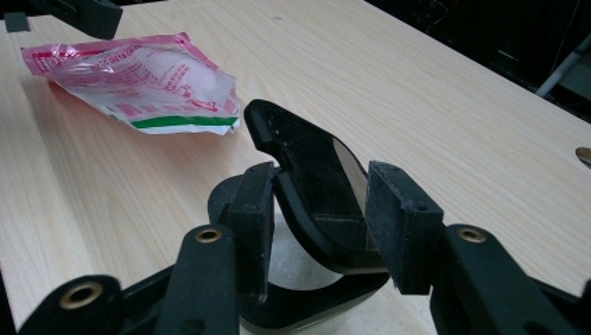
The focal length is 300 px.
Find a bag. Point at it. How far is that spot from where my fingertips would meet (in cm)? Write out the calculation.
Where the fingertips would meet: pixel (319, 185), depth: about 11.2 cm
Bag: pixel (140, 80), depth: about 27.1 cm
Ahead = object depth - fingertip depth = 27.1 - 11.2 = 15.9 cm
Right of the fingertips: about -14.8 cm
Down from the fingertips: about -8.5 cm
Total distance = sqrt(ahead^2 + right^2 + down^2) = sqrt(15.9^2 + (-14.8)^2 + (-8.5)^2) = 23.3 cm
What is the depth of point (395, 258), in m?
0.080
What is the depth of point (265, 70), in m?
0.369
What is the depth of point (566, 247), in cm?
25.9
